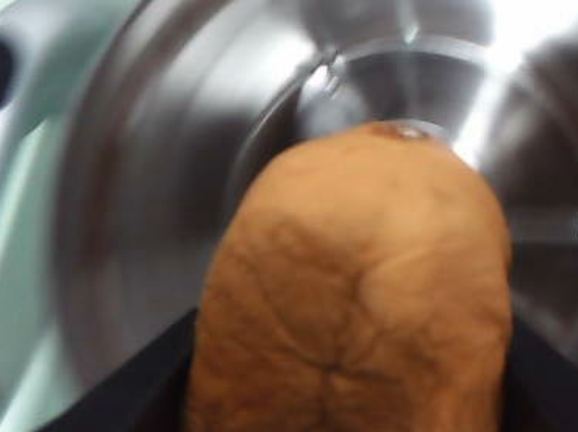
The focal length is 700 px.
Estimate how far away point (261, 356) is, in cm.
8.6
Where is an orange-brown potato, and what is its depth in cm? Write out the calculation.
Pixel: (355, 325)
Edge pixels: (197, 329), (510, 329)
Size in pixels = 510 - 197 = 313 px
Real size ~ 4.1 cm
Depth = focal length * real size / size in pixels = 700 * 4.1 / 313 = 9.2 cm
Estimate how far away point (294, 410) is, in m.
0.084
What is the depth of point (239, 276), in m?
0.091
